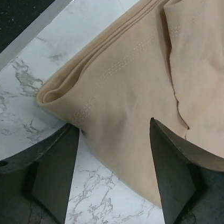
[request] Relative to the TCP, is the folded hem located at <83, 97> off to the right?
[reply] No.
